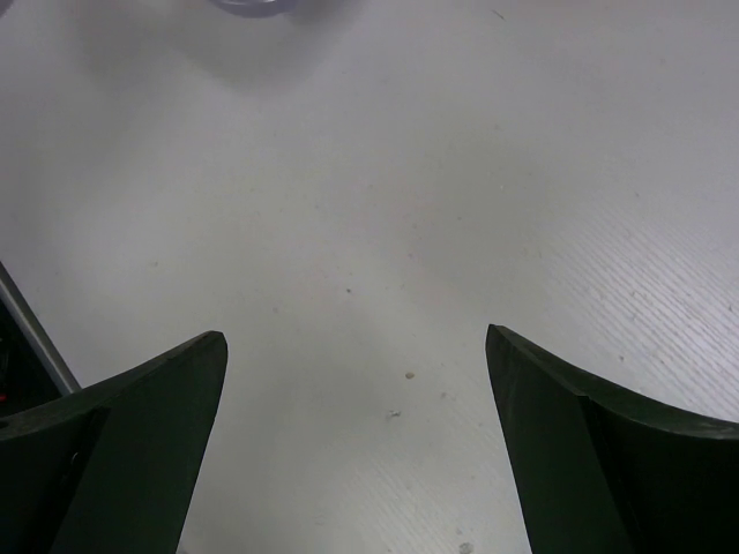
- Depth estimate for the spot at pixel 164,414, please. Reply in plain English.
- That's 105 millimetres.
- Of the spot at pixel 590,350 and the spot at pixel 35,20, which sits deeper in the scene? Reply in plain English.
- The spot at pixel 35,20 sits farther back.
- Tell me the distance between the camera and the spot at pixel 261,253. Reply in plain English.
- Somewhere near 335 millimetres.
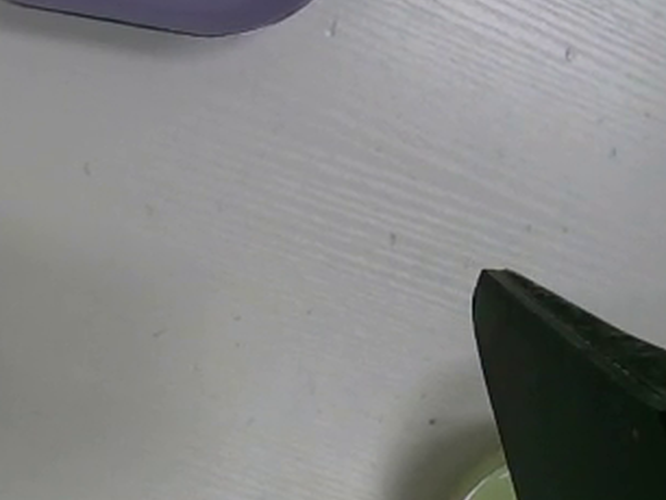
- Depth estimate for the spot at pixel 432,11, please. Reply in plain English.
- That's 303 millimetres.
- Tell me the distance between the camera and the spot at pixel 525,138. Reply in plain English.
- Somewhere near 318 millimetres.
